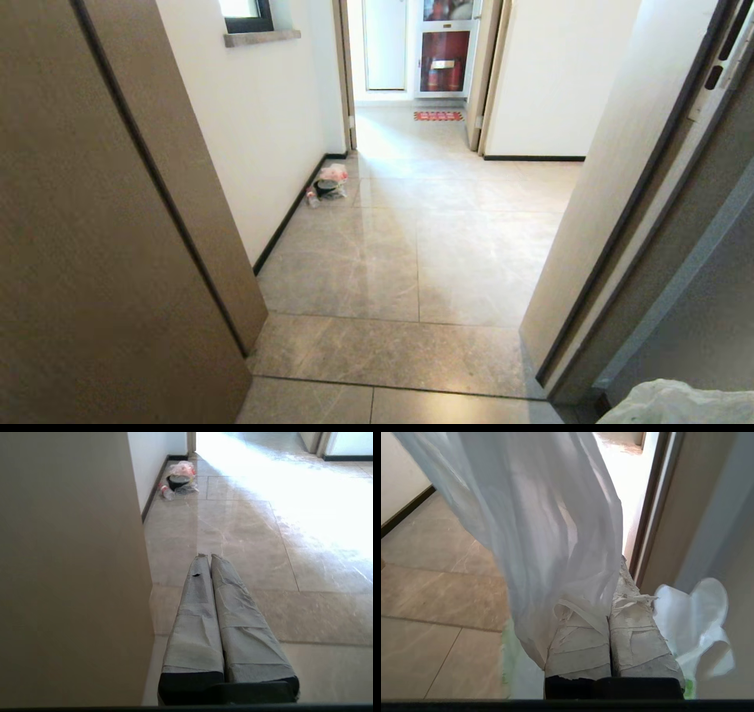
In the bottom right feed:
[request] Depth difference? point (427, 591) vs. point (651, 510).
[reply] It's 49.1 cm deeper.
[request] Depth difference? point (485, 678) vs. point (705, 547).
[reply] It's 23.8 cm deeper.
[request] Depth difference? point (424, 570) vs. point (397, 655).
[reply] It's 27.7 cm deeper.
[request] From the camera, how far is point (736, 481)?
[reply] Estimated at 40.9 cm.
